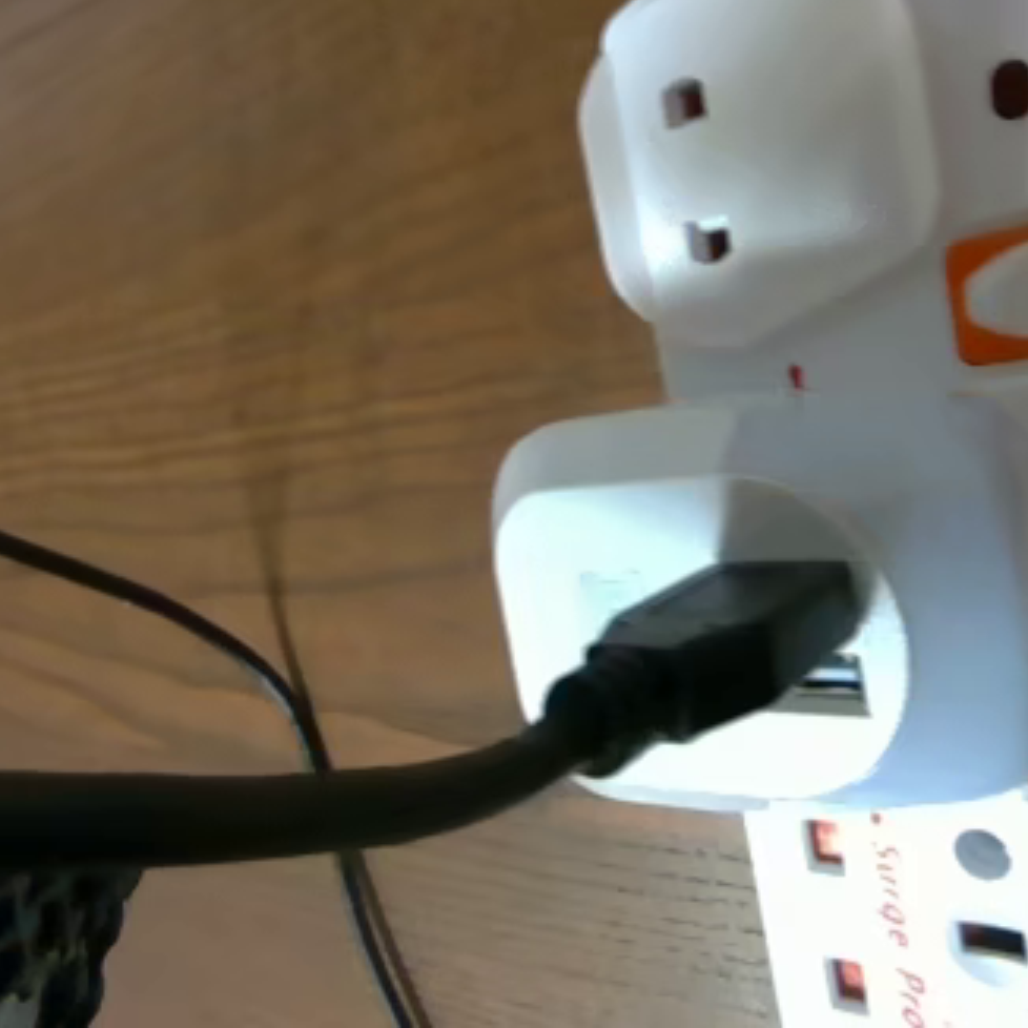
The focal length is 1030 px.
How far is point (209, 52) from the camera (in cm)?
22.5
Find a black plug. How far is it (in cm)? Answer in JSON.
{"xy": [701, 654], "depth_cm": 8.1}
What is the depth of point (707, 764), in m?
0.12
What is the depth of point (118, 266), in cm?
26.0
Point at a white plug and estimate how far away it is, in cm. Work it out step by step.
Location: (758, 96)
Opposite edges: (590, 185), (929, 129)
Size in pixels = √((929 - 590)² + (185 - 129)²) = 344 px
True size ≈ 4.6 cm
Depth = focal length × true size / size in pixels = 1030 × 4.6 / 344 = 13.8 cm
